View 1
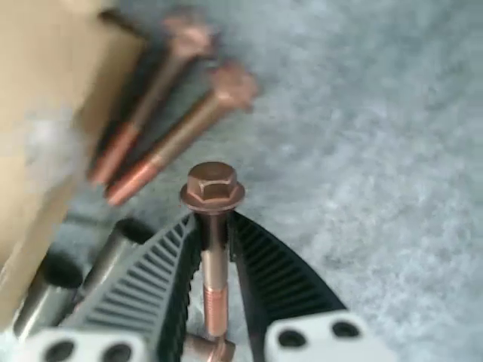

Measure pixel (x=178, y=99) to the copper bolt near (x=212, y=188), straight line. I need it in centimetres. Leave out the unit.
4.8
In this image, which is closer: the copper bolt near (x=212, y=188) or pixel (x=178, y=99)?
copper bolt near (x=212, y=188)
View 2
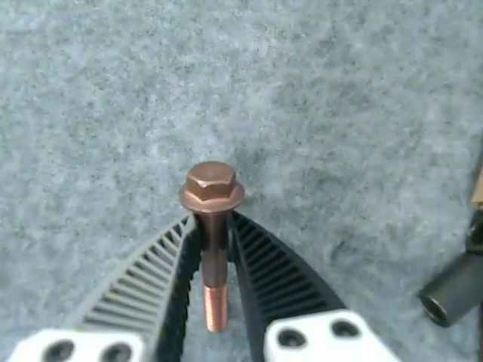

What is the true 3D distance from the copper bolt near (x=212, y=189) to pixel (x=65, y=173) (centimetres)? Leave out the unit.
6.8
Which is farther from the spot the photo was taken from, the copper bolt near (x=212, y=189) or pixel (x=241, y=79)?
pixel (x=241, y=79)
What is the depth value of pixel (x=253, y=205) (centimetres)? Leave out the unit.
14.1
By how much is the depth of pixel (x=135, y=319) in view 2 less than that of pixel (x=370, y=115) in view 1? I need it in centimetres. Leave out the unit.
4.6
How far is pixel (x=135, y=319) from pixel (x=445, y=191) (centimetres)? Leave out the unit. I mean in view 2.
13.5
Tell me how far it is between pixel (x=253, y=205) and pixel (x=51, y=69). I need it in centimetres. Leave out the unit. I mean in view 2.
10.1
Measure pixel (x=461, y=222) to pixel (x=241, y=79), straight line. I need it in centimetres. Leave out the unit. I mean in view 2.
11.4
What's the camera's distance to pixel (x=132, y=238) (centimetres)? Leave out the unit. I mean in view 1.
14.6
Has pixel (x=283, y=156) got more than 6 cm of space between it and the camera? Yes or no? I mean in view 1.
Yes
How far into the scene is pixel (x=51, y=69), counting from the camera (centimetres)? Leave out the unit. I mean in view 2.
14.1
